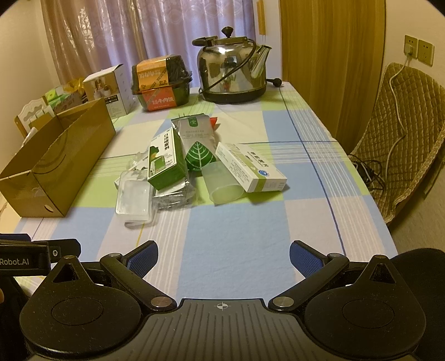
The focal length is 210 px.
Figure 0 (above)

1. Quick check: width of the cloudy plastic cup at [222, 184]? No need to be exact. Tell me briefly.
Something like 0.05 m.
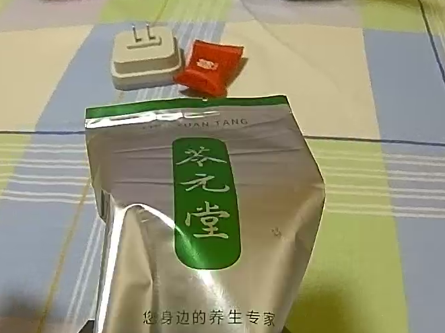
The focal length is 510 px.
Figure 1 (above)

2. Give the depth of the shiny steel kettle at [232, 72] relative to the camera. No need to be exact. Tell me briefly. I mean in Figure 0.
Approximately 0.52 m.
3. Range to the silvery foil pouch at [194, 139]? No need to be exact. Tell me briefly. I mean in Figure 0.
I'd say 0.40 m.
